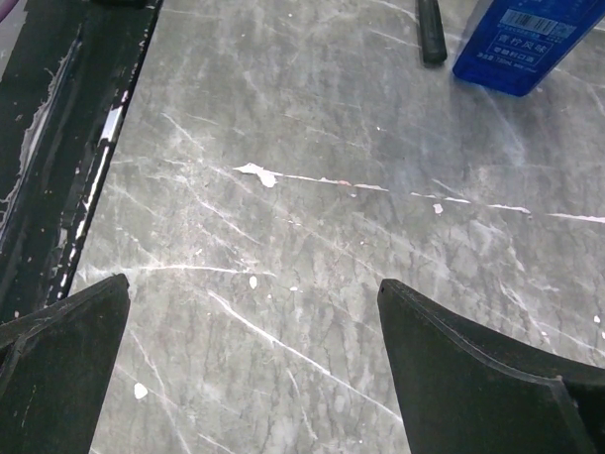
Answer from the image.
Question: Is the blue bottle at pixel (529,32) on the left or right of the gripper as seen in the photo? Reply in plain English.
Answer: To bring the tool in line with the blue bottle at pixel (529,32), nudge it right.

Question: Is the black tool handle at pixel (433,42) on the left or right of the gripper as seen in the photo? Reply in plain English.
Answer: To bring the tool in line with the black tool handle at pixel (433,42), nudge it right.

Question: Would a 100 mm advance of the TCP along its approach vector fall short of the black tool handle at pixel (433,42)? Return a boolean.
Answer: True

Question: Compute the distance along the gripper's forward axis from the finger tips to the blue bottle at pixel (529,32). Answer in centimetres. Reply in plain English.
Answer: Counting only the direction the gripper points, the blue bottle at pixel (529,32) is ahead of the jaw tips by 19.3 cm.

